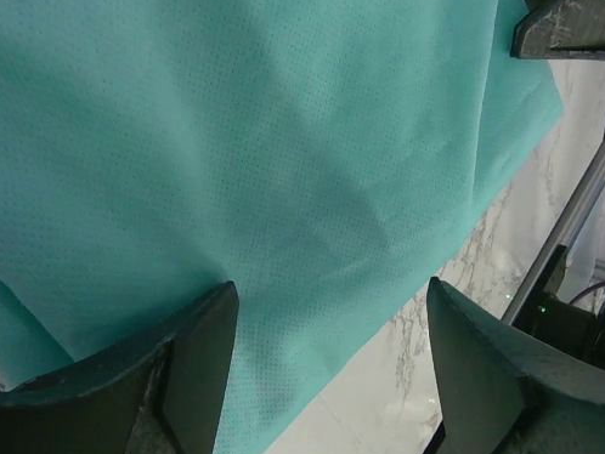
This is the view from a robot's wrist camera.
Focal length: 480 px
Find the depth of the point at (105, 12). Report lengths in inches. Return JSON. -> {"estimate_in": 4.1}
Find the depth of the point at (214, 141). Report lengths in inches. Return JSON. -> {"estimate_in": 5.2}
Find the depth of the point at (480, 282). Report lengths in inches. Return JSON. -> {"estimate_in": 15.5}
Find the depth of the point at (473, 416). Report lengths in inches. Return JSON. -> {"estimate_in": 3.8}
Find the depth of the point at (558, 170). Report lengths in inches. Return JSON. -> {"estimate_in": 18.8}
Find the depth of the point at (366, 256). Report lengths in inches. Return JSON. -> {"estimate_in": 7.1}
